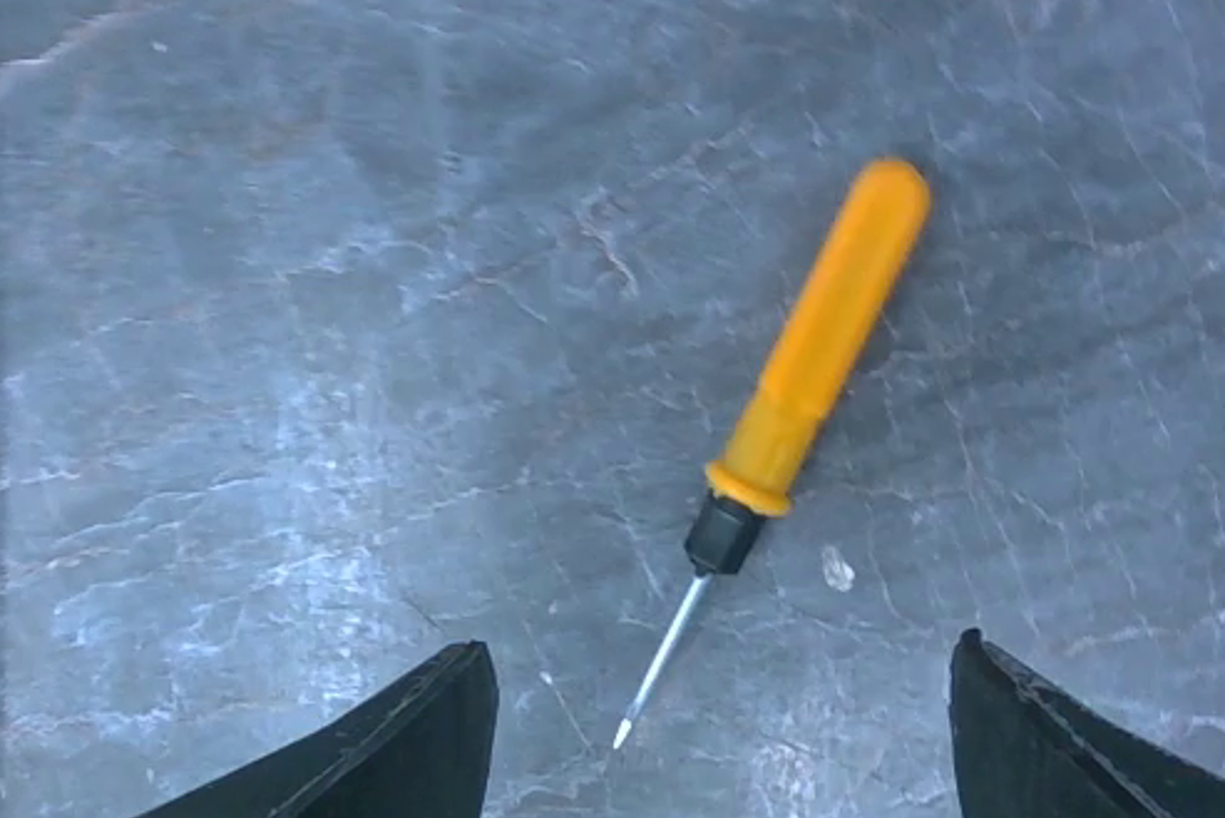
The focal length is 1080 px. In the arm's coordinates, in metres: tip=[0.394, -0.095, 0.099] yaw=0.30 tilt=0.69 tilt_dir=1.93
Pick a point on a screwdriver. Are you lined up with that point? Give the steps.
Screwdriver: at (878, 222)
Going straight down, the gripper lands at: (741, 550)
Offset right in the image ≈ 0.028 m
Offset up in the image ≈ 0.066 m
Image right, in the arm's axes = (cos(yaw), sin(yaw)) = (cos(0.30), sin(0.30)) = (0.955, 0.296)
Image up, in the arm's axes = (-sin(yaw), cos(yaw)) = (-0.296, 0.955)
Move = offset right × image right + offset up × image up = 0.028 × (0.955, 0.296) + 0.066 × (-0.296, 0.955) = (0.007, 0.071) m
New position = tip + move = (0.394, -0.095) + (0.007, 0.071) = (0.401, -0.024) m
Distance to move = √(0.007² + 0.071²) = 0.071 m
Lined up (within 0.02 m)? 0.071 ≥ 0.02, so no
